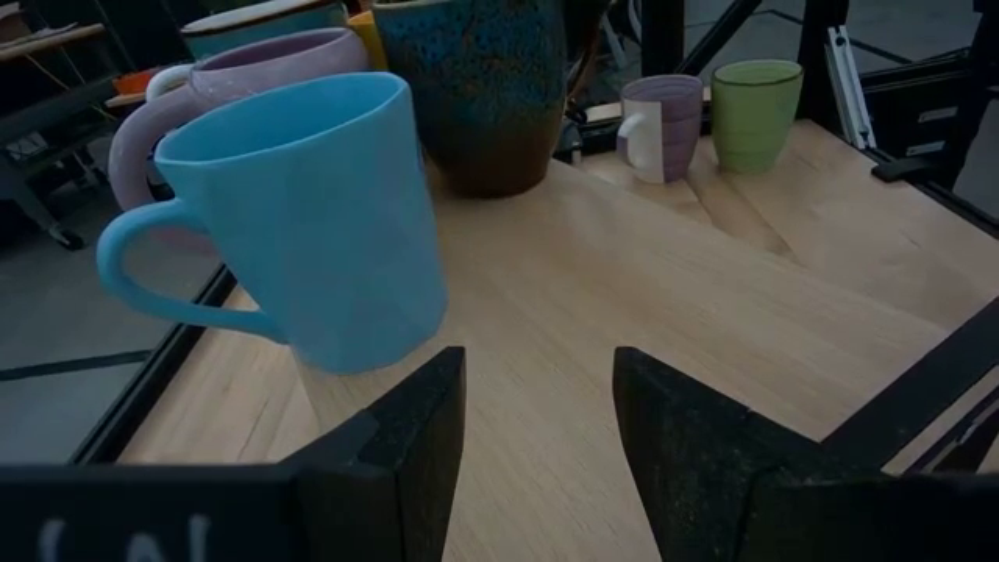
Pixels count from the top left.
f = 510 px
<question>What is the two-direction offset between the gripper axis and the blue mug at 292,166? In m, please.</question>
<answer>0.072 m to the left, then 0.038 m up</answer>
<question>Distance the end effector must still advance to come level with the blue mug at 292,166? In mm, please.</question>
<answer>54 mm</answer>
